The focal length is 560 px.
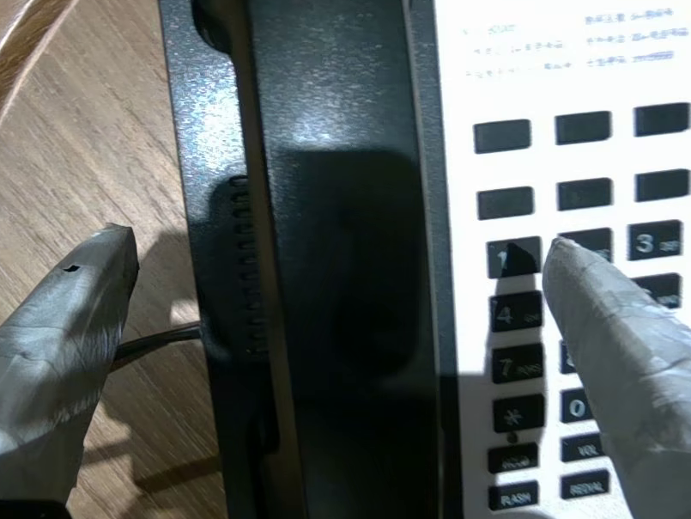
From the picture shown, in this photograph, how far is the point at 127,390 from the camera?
19.0 cm

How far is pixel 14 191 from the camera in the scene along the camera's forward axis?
0.18 m

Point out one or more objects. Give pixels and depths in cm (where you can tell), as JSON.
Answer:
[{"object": "phone handset", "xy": [338, 218]}, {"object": "keys", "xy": [517, 312], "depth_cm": 15.7}]

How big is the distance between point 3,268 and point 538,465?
0.600ft

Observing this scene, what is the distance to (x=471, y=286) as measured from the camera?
15.4cm

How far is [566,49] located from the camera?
15.0 cm

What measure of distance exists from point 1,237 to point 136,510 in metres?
0.11

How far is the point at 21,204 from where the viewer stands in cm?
18.3

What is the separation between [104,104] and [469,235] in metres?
0.13

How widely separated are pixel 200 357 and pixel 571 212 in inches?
4.97

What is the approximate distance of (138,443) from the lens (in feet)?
0.63

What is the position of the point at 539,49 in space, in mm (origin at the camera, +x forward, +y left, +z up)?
(149, -49, 53)

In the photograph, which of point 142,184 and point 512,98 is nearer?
point 512,98

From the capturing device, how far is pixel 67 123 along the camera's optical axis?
0.607 ft

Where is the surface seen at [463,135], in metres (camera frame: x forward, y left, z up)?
(0.149, -0.030, 0.032)

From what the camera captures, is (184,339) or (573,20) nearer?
(573,20)

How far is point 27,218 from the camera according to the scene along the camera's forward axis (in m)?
0.18
